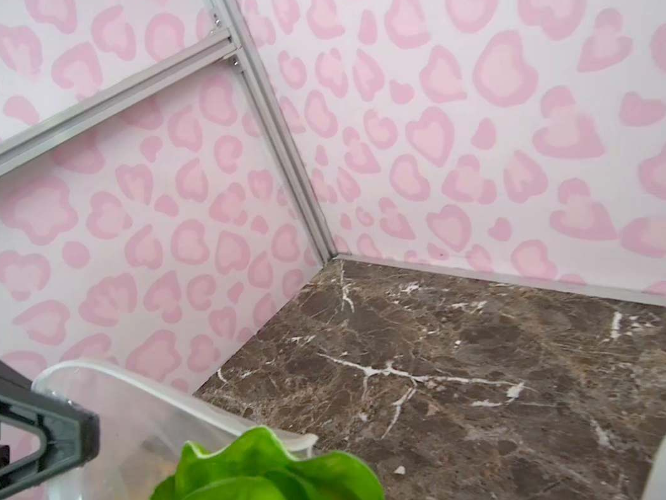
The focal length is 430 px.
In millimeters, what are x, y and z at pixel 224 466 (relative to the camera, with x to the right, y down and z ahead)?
(-39, 72, 142)

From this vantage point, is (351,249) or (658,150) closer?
(658,150)

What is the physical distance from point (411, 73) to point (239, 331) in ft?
1.62

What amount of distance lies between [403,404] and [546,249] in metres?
0.27

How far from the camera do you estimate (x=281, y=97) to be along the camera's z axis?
75.2 cm

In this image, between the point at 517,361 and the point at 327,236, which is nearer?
the point at 517,361

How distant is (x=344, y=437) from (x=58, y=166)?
505 millimetres

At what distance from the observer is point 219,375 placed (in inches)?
25.95

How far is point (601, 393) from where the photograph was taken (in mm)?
405

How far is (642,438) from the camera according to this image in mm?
359

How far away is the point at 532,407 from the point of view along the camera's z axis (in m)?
0.42

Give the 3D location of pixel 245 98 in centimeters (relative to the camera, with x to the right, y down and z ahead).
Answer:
(-15.4, -24.1, 75.8)

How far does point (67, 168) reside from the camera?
0.58 m

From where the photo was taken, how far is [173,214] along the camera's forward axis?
26.92 inches

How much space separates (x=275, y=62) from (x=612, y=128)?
0.49 meters

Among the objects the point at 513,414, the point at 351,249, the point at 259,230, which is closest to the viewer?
the point at 513,414

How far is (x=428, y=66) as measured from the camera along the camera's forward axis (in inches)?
21.51
